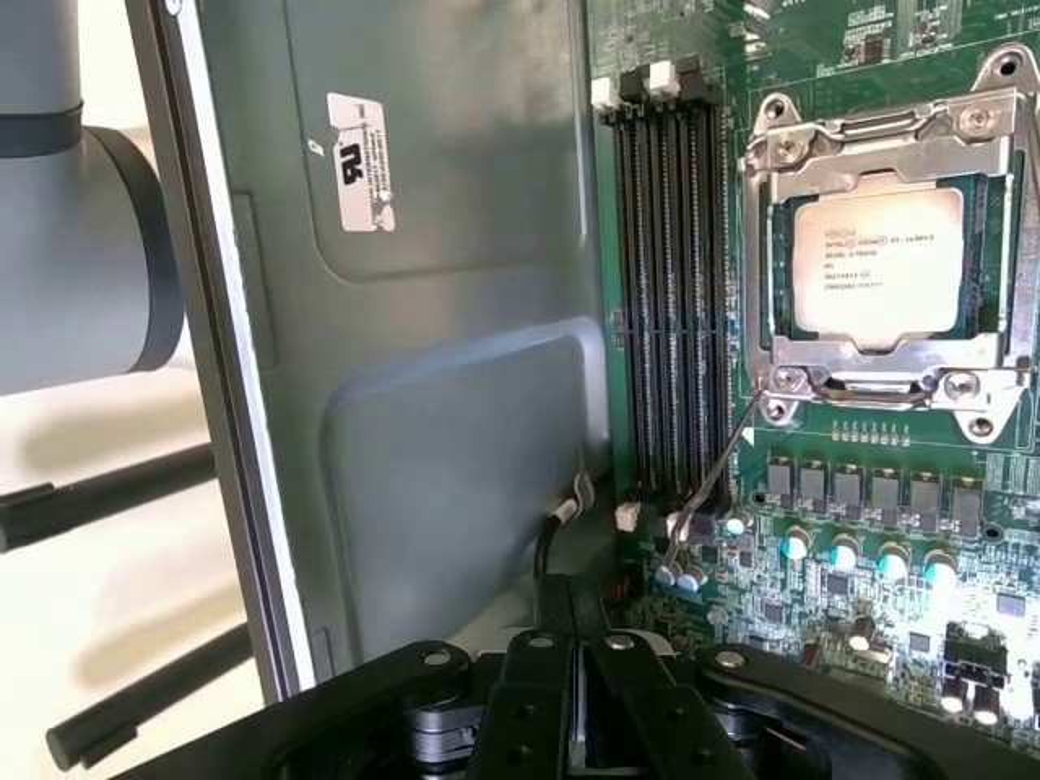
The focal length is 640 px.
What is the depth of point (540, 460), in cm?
22.9
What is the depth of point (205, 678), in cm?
114.8
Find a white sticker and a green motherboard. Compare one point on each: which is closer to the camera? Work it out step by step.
White sticker: at (359, 153), depth: about 15.1 cm
Green motherboard: at (842, 494), depth: about 20.3 cm
Compare the depths: 15.1 < 20.3
Closer: white sticker
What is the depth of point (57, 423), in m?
0.956
